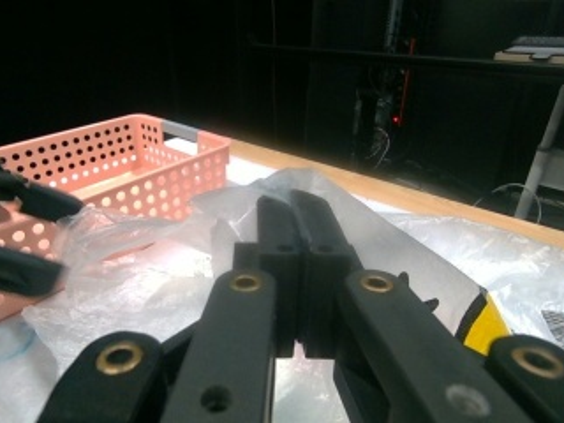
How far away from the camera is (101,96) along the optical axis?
1261 millimetres

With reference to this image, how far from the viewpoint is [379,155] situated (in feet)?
6.64

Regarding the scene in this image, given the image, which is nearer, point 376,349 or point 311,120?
point 376,349

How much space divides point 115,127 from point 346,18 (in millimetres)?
1263

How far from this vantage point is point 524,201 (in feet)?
4.92

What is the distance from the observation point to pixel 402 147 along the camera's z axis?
2034 millimetres

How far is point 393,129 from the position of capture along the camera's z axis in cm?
200.9

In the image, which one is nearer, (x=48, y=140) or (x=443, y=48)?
(x=48, y=140)

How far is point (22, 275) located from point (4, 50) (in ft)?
3.65

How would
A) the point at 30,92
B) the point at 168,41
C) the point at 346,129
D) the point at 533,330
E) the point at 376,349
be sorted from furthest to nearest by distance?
the point at 346,129 → the point at 168,41 → the point at 30,92 → the point at 533,330 → the point at 376,349

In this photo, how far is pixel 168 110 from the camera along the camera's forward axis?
4.985 ft

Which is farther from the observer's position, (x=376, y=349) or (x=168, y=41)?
(x=168, y=41)

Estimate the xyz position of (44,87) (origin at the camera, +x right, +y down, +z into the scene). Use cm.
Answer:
(-70.8, -37.2, 109.6)

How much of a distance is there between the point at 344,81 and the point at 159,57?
0.76 m

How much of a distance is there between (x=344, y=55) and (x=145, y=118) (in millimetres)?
819

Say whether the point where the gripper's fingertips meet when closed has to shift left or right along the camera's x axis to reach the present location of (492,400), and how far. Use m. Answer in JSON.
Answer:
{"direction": "right", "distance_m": 0.022}

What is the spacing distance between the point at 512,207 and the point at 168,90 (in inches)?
57.68

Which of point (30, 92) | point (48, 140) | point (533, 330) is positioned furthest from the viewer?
point (30, 92)

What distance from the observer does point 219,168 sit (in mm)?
430

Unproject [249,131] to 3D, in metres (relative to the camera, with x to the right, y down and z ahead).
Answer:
(-0.137, -0.332, 1.583)

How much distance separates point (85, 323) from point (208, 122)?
1415 millimetres

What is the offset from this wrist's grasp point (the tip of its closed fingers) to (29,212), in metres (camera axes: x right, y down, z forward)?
(-0.180, -0.006, 0.146)

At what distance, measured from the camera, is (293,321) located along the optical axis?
0.08 meters

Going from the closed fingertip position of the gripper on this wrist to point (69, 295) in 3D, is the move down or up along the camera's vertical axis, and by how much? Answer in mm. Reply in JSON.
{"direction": "down", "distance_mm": 65}

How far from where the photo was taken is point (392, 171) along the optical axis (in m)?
2.02

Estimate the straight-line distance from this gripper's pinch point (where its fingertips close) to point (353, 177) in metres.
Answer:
0.48

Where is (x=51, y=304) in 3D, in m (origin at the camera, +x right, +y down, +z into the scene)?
(-0.191, 0.077, 0.306)
